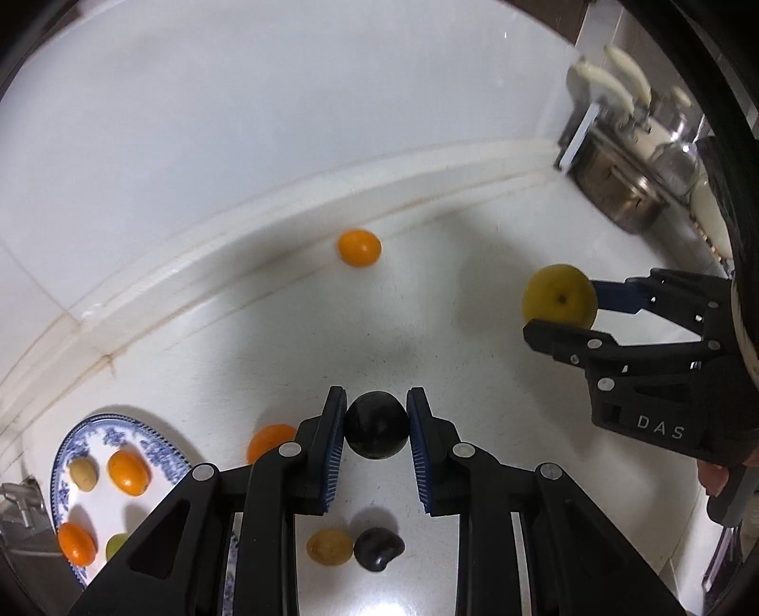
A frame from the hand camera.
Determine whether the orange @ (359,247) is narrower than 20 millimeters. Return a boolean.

false

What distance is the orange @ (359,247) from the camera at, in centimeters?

approximately 22.9 centimeters

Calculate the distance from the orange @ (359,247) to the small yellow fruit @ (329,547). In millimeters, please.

approximately 214 millimeters

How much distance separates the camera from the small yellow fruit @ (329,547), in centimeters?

approximately 12.8 centimeters

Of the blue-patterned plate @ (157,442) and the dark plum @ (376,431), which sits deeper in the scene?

the blue-patterned plate

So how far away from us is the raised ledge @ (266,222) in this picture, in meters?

approximately 0.208 meters

